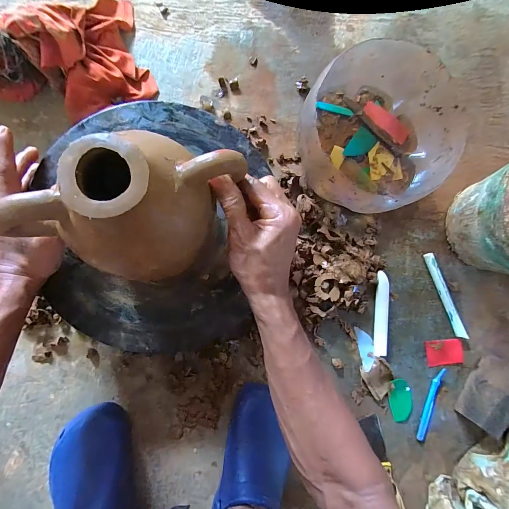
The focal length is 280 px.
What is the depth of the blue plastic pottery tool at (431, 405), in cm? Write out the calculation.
Edge pixels: (441, 369), (418, 442)
Actual span across the line of sight ≈ 14.2 cm
Span in pixels = sqrt((441 - 418)^2 + (442 - 369)^2) = 77 px
Depth = focal length * actual span / span in pixels = 280 * 14.2 / 77 = 51.6 cm
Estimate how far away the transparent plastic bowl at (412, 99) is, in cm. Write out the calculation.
Edge pixels: (379, 38), (379, 212)
Actual span across the line of sight ≈ 29.0 cm
Span in pixels = 212 - 38 = 174 px
Depth = focal length * actual span / span in pixels = 280 * 29.0 / 174 = 46.7 cm
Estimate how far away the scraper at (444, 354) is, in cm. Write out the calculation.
Edge pixels: (425, 354), (463, 350)
Actual span across the line of sight ≈ 7.1 cm
Span in pixels = sqrt((463 - 425)^2 + (354 - 350)^2) = 38 px
Depth = focal length * actual span / span in pixels = 280 * 7.1 / 38 = 52.3 cm
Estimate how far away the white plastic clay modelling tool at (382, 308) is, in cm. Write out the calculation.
Edge pixels: (383, 271), (379, 357)
Actual span across the line of sight ≈ 15.5 cm
Span in pixels = sqrt((383 - 379)^2 + (357 - 271)^2) = 86 px
Depth = focal length * actual span / span in pixels = 280 * 15.5 / 86 = 50.5 cm
